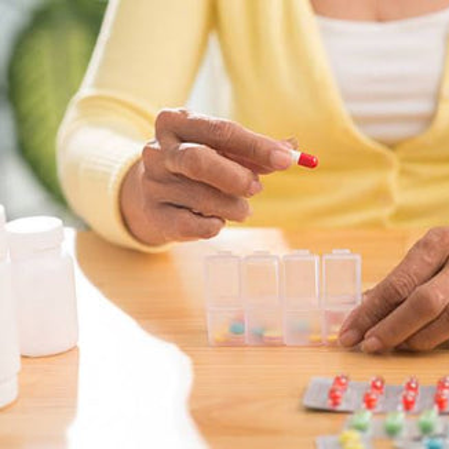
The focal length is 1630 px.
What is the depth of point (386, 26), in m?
1.228
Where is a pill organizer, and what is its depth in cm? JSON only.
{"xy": [280, 296], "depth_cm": 93.3}
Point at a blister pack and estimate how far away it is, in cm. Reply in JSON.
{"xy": [397, 394], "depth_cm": 85.8}
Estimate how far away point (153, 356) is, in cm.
92.4
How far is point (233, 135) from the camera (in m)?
0.937
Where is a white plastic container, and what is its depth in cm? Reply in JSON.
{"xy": [43, 287], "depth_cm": 90.8}
